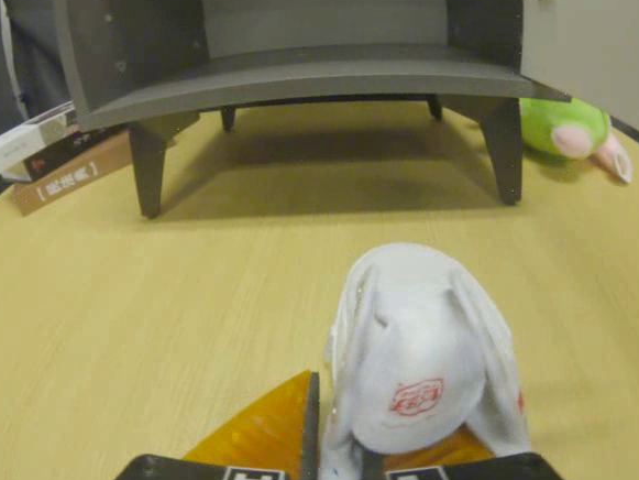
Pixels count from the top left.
Prompt: Give the depth of the spot at (560, 46) relative to the camera. Tell me briefly.
Response: Close to 15.1 centimeters.

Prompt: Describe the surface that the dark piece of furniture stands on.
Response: It stands on a light yellowish-brown surface that looks like wood.

Prompt: How far does the wooden floor at (78, 318) lie from the point of view of this shot? Tell me briefly.
Response: I'd say 21.2 centimeters.

Prompt: I want the one farther from the camera, the green plush toy at (566, 132) or the spot at (202, 168). Tell me briefly.
Response: I think the spot at (202, 168).

Prompt: Estimate the real-world distance between the wooden floor at (78, 318) and the green plush toy at (566, 132). Tell me briefly.
Response: Just about 48.5 centimeters.

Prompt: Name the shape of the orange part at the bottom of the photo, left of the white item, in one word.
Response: Triangular

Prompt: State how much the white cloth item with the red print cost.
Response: I can't tell from the photo how much the white cloth item cost.

